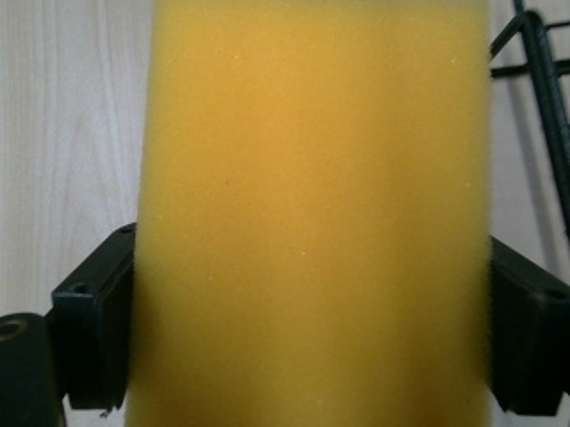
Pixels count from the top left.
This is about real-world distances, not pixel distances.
The segment joining the spot at pixel column 300, row 52 and the spot at pixel column 560, row 248 has a length of 15 centimeters.
Measured from the camera, the spot at pixel column 560, row 248 is 16 centimeters away.
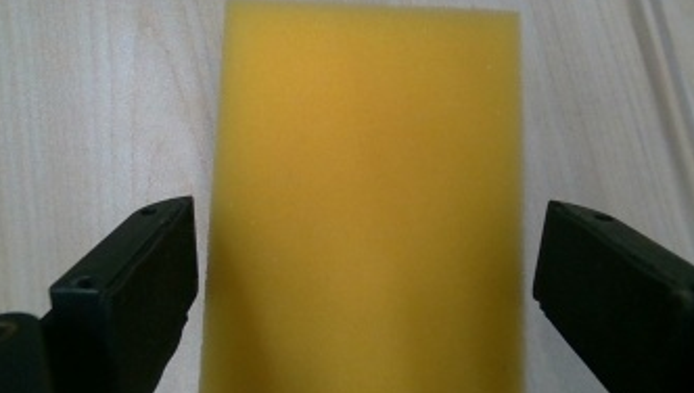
The segment joining the spot at pixel column 582, row 53 and the spot at pixel column 600, row 262 has a length of 9 centimeters.
Measured from the camera, the spot at pixel column 383, row 38 is 9 centimeters away.
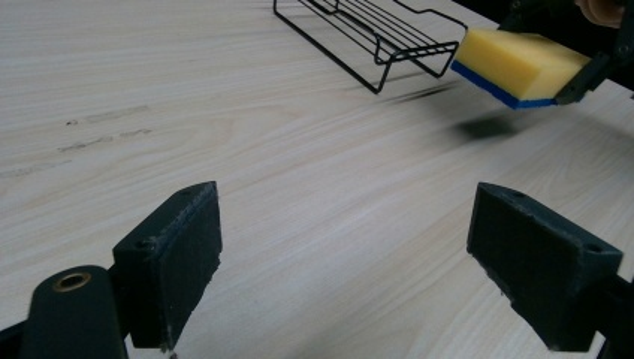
The segment joining the spot at pixel column 317, row 229 and the spot at pixel column 589, row 274 has a length of 14 centimeters.
Measured from the camera, the spot at pixel column 506, row 258 is 8 centimeters away.
